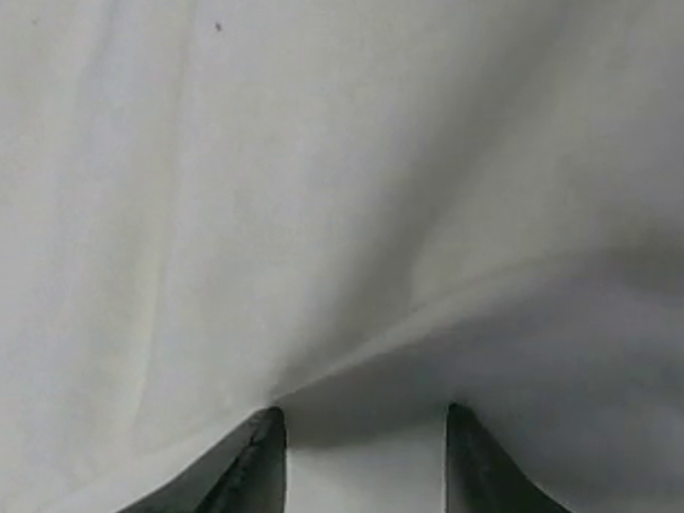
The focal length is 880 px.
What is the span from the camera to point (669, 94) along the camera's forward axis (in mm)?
112

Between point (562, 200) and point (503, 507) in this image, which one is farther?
point (562, 200)

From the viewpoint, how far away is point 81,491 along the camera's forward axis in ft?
0.684

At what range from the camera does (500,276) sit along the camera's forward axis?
0.133 meters

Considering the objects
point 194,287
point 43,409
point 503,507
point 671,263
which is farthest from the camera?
point 43,409

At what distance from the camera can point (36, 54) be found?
0.163 m

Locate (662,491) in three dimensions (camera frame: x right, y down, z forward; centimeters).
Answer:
(5.1, 3.8, 13.5)

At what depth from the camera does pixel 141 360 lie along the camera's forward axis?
18.2 centimetres

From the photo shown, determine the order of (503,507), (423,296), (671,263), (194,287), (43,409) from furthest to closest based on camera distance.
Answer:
1. (43,409)
2. (194,287)
3. (423,296)
4. (671,263)
5. (503,507)

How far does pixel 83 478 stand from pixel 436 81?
0.134 meters

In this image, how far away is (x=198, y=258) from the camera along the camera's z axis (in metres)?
0.161

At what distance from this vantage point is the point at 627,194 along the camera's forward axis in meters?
0.119

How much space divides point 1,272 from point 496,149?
11.6 centimetres

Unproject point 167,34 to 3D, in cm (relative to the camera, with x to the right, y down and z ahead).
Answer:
(-2.8, -3.6, 14.8)

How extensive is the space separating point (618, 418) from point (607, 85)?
51 mm

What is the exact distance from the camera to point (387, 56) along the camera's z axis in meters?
0.129

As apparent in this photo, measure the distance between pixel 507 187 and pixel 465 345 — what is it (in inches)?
1.07

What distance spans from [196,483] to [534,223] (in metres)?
0.060

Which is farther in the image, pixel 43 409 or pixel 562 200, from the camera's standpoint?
pixel 43 409

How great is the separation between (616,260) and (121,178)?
9.1cm

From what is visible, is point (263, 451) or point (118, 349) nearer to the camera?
point (263, 451)

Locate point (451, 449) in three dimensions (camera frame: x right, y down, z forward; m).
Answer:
(0.017, 0.030, 0.135)

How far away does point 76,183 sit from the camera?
0.170 meters
